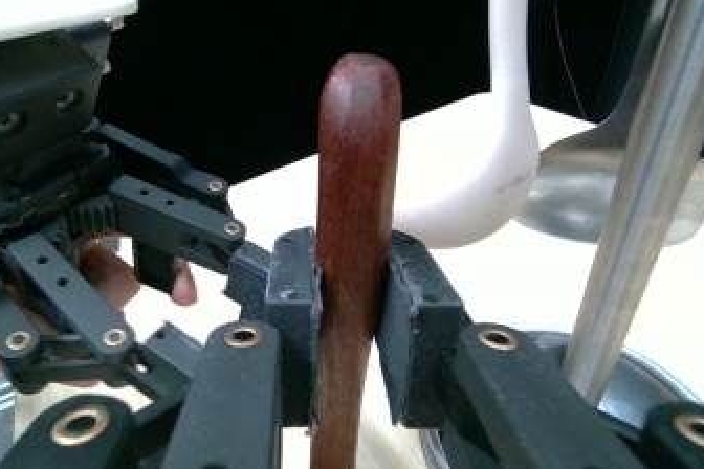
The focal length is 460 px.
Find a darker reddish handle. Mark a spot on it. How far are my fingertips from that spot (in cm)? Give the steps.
Where the fingertips would meet: pixel (335, 256), depth ≈ 11.2 cm
Darker reddish handle: pixel (359, 116), depth ≈ 7.3 cm
Forward = object depth − fingertip depth = 7.3 − 11.2 = -3.9 cm
Right of the fingertips ≈ 0.1 cm
Down from the fingertips ≈ -2.5 cm
Straight-line distance = √(forward² + right² + down²) = √((-3.9)² + 0.1² + (-2.5)²) = 4.6 cm
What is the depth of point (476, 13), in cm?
122.6
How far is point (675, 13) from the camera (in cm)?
12.0
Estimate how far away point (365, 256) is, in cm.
8.0
